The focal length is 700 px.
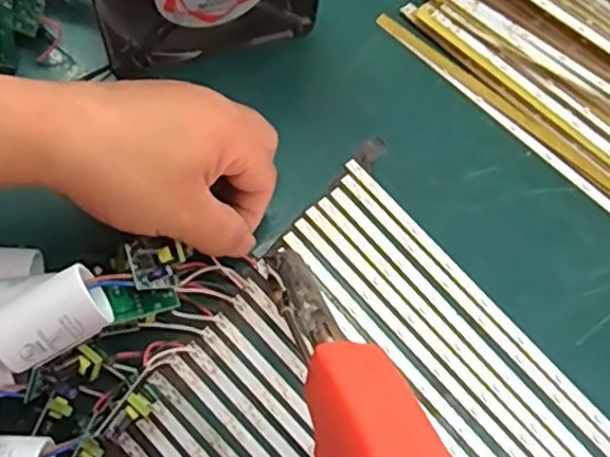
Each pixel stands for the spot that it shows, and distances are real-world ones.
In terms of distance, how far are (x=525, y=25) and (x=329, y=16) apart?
4.46 inches

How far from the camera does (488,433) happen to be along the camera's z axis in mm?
342

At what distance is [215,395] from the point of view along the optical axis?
0.33 m

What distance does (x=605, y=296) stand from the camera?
1.221 feet

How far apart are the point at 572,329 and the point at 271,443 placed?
6.43 inches

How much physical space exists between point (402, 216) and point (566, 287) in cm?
9.1

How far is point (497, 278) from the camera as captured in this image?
0.37 meters

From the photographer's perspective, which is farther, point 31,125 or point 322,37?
point 322,37

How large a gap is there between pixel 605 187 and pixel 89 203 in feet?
0.91

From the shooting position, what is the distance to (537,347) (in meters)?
0.36

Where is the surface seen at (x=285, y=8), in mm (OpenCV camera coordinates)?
(-12, -123, 391)

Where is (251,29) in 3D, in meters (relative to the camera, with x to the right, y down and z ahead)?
(-0.031, -0.115, 0.400)

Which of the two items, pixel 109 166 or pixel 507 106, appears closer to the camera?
pixel 109 166

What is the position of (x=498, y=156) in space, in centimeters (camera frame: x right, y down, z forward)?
(10.7, -4.0, 39.4)

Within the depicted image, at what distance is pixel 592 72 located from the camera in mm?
403

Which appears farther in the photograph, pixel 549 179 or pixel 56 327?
pixel 549 179

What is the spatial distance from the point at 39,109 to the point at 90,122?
0.02 metres

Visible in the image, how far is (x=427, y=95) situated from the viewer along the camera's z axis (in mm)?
405

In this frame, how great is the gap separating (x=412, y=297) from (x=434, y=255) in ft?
0.09

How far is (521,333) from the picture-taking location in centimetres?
35.9

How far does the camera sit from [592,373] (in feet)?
1.17
